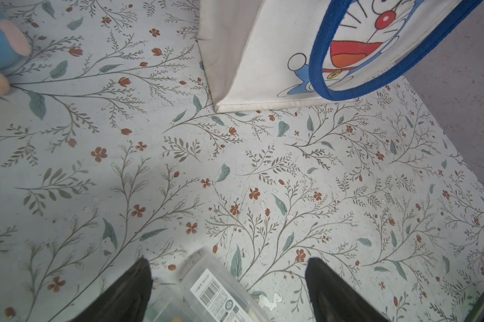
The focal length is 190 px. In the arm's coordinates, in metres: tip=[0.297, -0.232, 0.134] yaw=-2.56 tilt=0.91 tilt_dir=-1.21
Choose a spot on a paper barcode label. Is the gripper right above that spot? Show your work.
Paper barcode label: at (207, 289)
Spot straight below the gripper: (204, 257)
Error right in the image: about 0.003 m
Error up in the image: about -0.027 m
Image right, in the arm's axes = (cos(yaw), sin(yaw)) = (cos(-2.56), sin(-2.56)) = (-0.836, -0.549)
Image up, in the arm's axes = (-sin(yaw), cos(yaw)) = (0.549, -0.836)
Move = error right * image right + error up * image up = 0.003 * (-0.836, -0.549) + (-0.027) * (0.549, -0.836) = (-0.017, 0.021) m
Goal = tip + move = (0.297, -0.232) + (-0.017, 0.021) = (0.280, -0.211) m
Length of the move = sqrt((-0.017)^2 + 0.021^2) = 0.027 m
Lined up (within 0.02 m)? 0.027 >= 0.02, so no
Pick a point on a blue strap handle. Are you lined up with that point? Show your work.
Blue strap handle: at (372, 84)
Spot straight below the gripper: (204, 257)
Error right in the image: about 0.207 m
Error up in the image: about 0.202 m
Image right, in the arm's axes = (cos(yaw), sin(yaw)) = (cos(-2.56), sin(-2.56)) = (-0.836, -0.549)
Image up, in the arm's axes = (-sin(yaw), cos(yaw)) = (0.549, -0.836)
Move = error right * image right + error up * image up = 0.207 * (-0.836, -0.549) + 0.202 * (0.549, -0.836) = (-0.062, -0.283) m
Goal = tip + move = (0.297, -0.232) + (-0.062, -0.283) = (0.235, -0.515) m
Length of the move = sqrt((-0.062)^2 + (-0.283)^2) = 0.290 m
Lined up (within 0.02 m)? 0.290 >= 0.02, so no
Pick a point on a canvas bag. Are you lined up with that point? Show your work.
Canvas bag: at (288, 53)
Spot straight below the gripper: (204, 257)
Error right in the image: about 0.072 m
Error up in the image: about 0.204 m
Image right, in the arm's axes = (cos(yaw), sin(yaw)) = (cos(-2.56), sin(-2.56)) = (-0.836, -0.549)
Image up, in the arm's axes = (-sin(yaw), cos(yaw)) = (0.549, -0.836)
Move = error right * image right + error up * image up = 0.072 * (-0.836, -0.549) + 0.204 * (0.549, -0.836) = (0.052, -0.210) m
Goal = tip + move = (0.297, -0.232) + (0.052, -0.210) = (0.349, -0.442) m
Length of the move = sqrt(0.052^2 + (-0.210)^2) = 0.216 m
Lined up (within 0.02 m)? 0.216 >= 0.02, so no
